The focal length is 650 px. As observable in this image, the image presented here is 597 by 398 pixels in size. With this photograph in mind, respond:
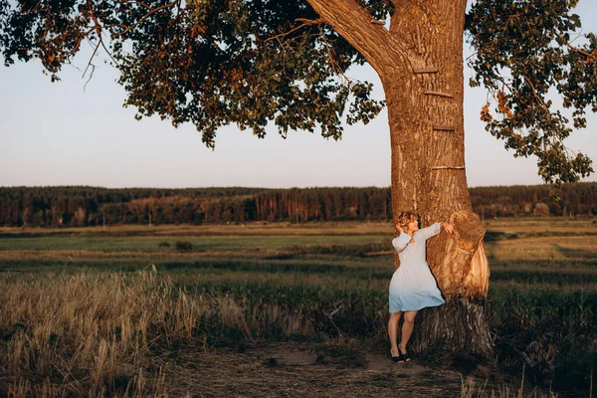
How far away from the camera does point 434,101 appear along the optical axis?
8.60 metres

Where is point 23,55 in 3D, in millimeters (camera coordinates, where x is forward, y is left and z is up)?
(12656, 5329, 2785)

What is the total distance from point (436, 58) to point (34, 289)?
298 inches

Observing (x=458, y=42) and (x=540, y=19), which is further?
(x=540, y=19)

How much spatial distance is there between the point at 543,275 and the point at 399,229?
23225mm

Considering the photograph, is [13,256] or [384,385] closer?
[384,385]

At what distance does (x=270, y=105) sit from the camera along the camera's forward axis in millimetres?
10383

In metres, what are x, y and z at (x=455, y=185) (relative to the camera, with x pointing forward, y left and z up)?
(8.49, -2.04, 0.17)

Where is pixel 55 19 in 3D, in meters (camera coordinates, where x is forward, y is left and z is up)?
(12.57, 4.68, 3.46)

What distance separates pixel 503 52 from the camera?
441 inches

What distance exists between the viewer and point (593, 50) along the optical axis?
1048 centimetres

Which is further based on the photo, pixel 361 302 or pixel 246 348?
pixel 361 302

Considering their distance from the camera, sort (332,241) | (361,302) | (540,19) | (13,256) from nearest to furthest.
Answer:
1. (540,19)
2. (361,302)
3. (13,256)
4. (332,241)

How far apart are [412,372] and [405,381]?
475 millimetres

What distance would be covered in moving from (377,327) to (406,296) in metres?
1.76

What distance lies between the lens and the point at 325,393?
6.52 m

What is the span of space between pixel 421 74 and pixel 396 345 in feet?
11.6

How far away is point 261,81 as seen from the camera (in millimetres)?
10203

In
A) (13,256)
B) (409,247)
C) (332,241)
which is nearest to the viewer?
(409,247)

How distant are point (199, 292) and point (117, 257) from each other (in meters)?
34.2

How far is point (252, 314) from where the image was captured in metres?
10.8

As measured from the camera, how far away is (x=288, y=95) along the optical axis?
11.2 m

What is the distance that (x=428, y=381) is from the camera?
279 inches
